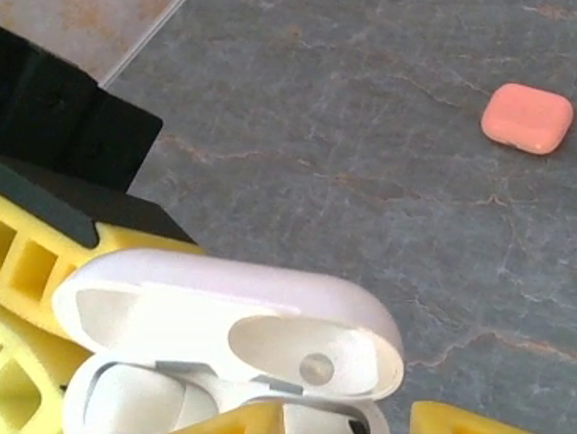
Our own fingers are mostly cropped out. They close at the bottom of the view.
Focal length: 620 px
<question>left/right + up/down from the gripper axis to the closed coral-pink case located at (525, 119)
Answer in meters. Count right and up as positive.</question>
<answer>[0.125, -0.065]</answer>
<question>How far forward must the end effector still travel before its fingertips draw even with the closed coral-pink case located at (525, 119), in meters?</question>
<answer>0.341</answer>
